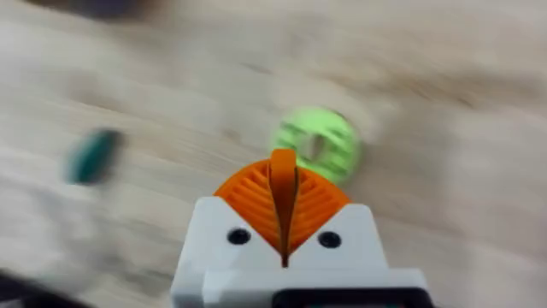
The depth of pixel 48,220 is 18 in.
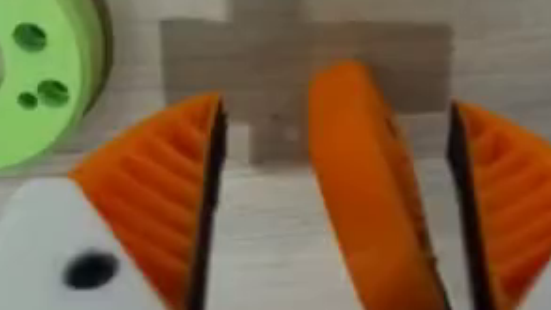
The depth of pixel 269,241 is 11 in.
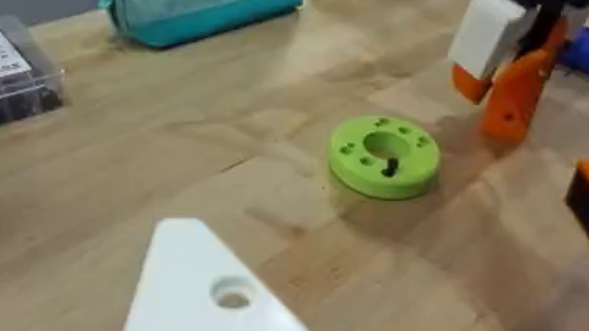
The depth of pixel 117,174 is 17 in.
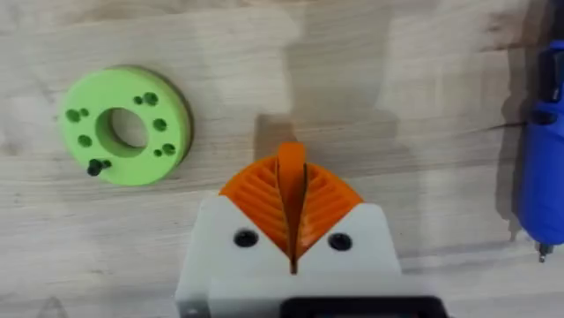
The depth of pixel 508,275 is 12 in.
